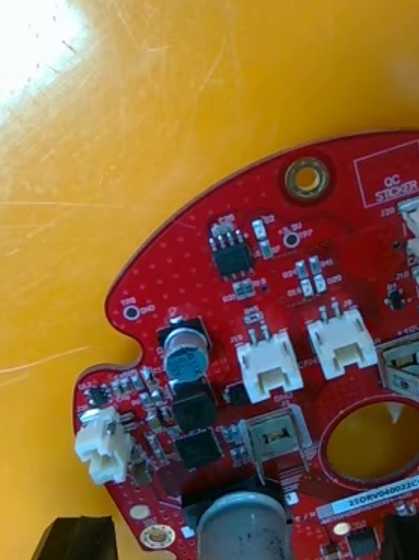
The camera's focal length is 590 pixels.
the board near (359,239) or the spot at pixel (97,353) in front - The board near (359,239).
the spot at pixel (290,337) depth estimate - 8.9 cm.
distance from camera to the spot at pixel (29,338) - 10.3 cm.
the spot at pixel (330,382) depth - 9.4 cm.
